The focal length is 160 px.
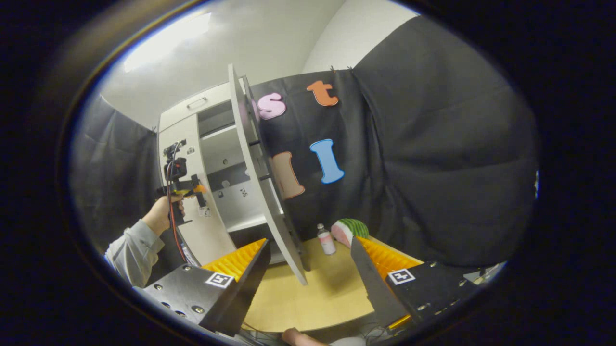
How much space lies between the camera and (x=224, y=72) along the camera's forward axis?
141.6 cm

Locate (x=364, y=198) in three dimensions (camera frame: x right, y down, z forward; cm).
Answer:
(37.3, 16.8, 99.3)

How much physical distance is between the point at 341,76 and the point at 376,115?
0.433 meters

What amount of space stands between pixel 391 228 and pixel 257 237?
0.993 m

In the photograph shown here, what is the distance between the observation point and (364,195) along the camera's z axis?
990mm

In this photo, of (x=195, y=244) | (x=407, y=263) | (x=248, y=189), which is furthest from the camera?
(x=248, y=189)

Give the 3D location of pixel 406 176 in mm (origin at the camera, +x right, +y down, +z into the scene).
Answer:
(602, -6, 822)

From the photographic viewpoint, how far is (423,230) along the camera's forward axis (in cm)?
80.4

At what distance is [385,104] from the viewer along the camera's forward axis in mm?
792

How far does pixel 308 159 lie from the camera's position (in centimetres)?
95.4

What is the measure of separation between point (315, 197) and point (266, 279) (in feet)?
2.079

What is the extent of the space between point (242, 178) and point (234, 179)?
0.171 feet

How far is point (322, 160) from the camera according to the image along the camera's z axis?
37.40 inches

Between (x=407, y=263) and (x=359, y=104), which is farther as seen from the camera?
(x=359, y=104)

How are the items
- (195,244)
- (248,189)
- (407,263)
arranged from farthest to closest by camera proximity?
(248,189), (195,244), (407,263)

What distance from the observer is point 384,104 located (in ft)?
2.607

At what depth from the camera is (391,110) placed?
766 millimetres

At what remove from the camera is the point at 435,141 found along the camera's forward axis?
0.555 metres

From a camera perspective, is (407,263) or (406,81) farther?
(406,81)

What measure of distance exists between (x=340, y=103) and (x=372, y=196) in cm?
76.3

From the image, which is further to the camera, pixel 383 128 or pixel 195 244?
pixel 383 128

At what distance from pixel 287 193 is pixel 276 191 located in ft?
1.445

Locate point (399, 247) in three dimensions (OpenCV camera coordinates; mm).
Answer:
(778, 695, 1038)
